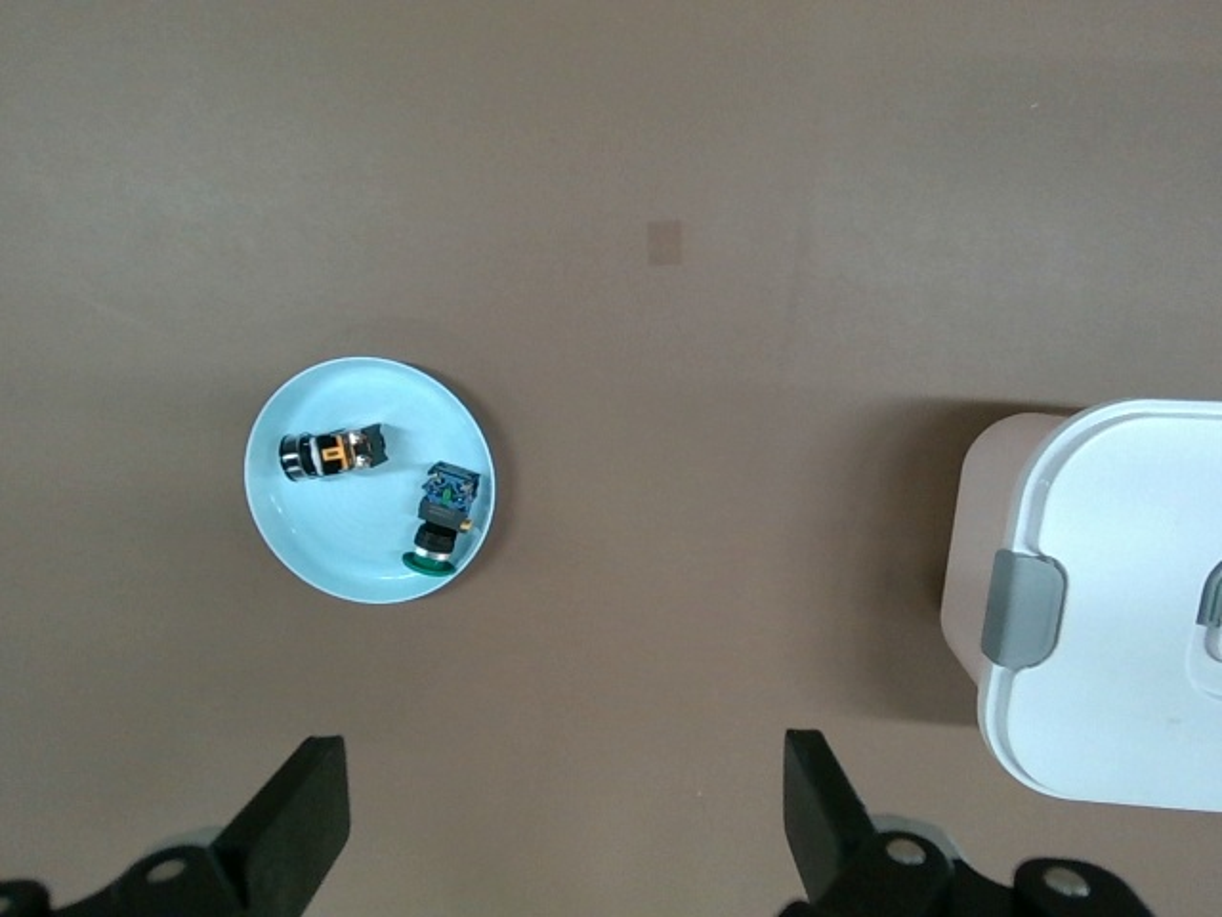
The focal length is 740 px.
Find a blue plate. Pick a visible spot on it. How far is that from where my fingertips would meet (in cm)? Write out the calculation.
Where the fingertips would meet: pixel (570, 746), depth ~ 16.4 cm
Blue plate: pixel (340, 530), depth ~ 56.9 cm
Forward = object depth - fingertip depth = 56.9 - 16.4 = 40.5 cm
Right of the fingertips ~ -20.2 cm
Down from the fingertips ~ -1.3 cm
Straight-line distance = sqrt(forward**2 + right**2 + down**2) = sqrt(40.5**2 + (-20.2)**2 + (-1.3)**2) = 45.3 cm
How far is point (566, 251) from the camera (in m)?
0.524
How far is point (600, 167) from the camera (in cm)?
51.2
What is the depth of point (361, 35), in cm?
50.0
